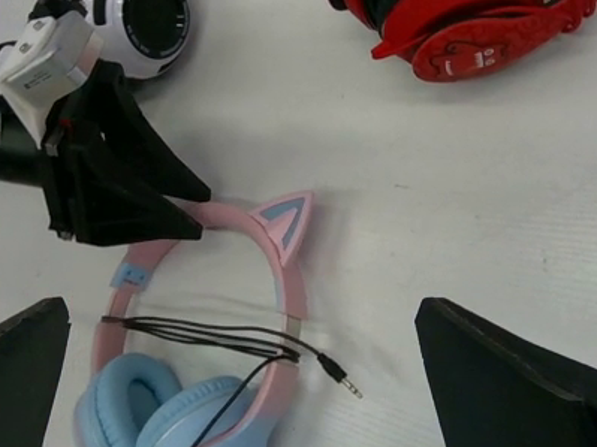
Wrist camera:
What forward distance along the tool axis separates the fingertips from the pink headband, in meters? Tell me briefly. Close to 0.178 m.
how far sideways is the pink headband from the tool tip
Report lengths in meters. Tell me briefly. About 0.022 m to the right.
Which side of the fingers is the earcup at pixel (136,383) on, and how far over, in meters? Tell me briefly. Just about 0.077 m to the left.
Please tell me the depth of the earcup at pixel (136,383) as seen from the camera. Report lengths in meters. Tell me briefly. 0.423 m, roughly.
